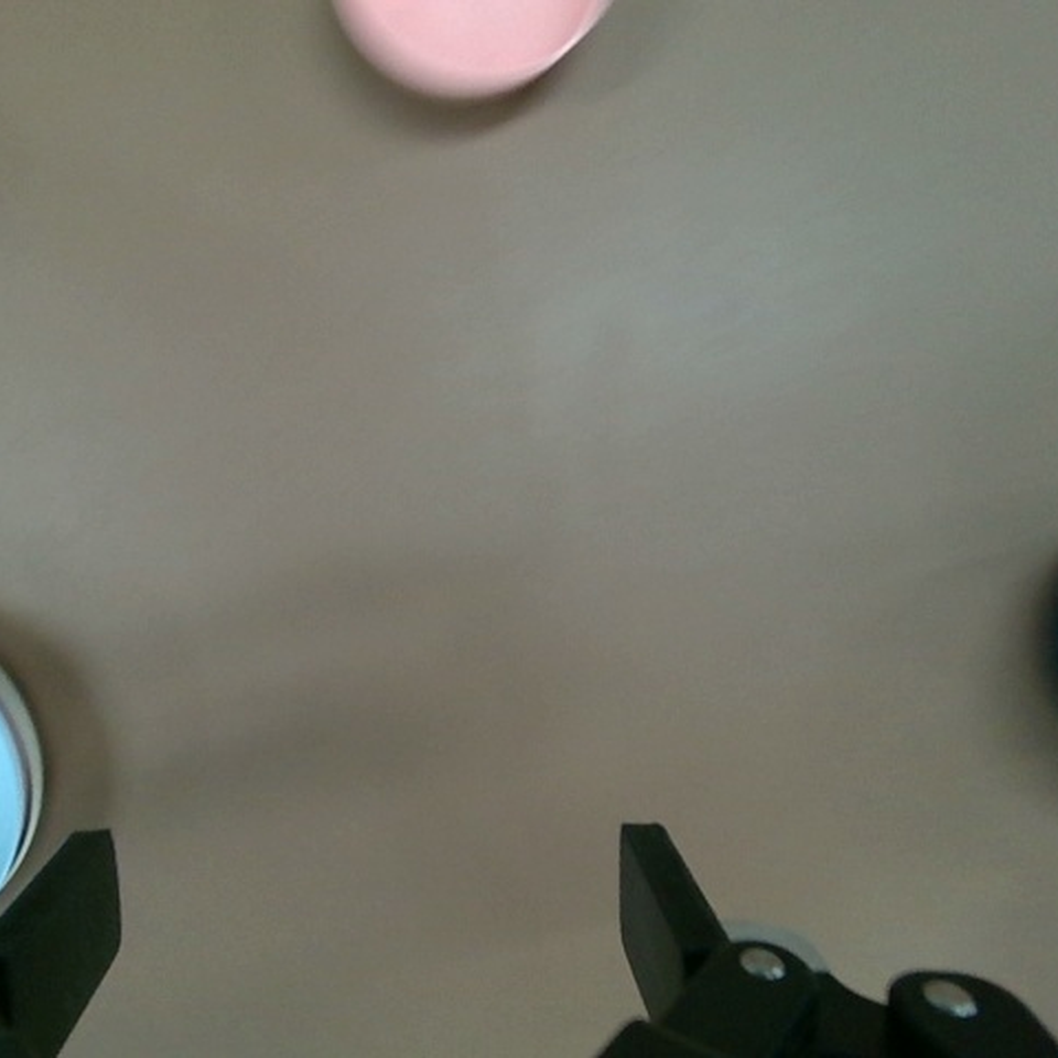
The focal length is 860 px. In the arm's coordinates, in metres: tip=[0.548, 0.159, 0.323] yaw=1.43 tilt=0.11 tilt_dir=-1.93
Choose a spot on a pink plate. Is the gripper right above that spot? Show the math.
Pink plate: pixel (457, 49)
Where the gripper would land: (463, 581)
Error right in the picture ≈ -0.001 m
Error up in the picture ≈ 0.289 m
Picture right, in the arm's axes = (cos(yaw), sin(yaw)) = (cos(1.43), sin(1.43)) = (0.140, 0.990)
Picture up, in the arm's axes = (-sin(yaw), cos(yaw)) = (-0.990, 0.140)
Move = error right × picture right + error up × picture up = -0.001 × (0.140, 0.990) + 0.289 × (-0.990, 0.140) = (-0.286, 0.039) m
Target = tip + move = (0.548, 0.159) + (-0.286, 0.039) = (0.262, 0.198) m
Distance to move = √((-0.286)² + 0.039²) = 0.289 m
Lined up (within 0.02 m)? 0.289 ≥ 0.02, so no
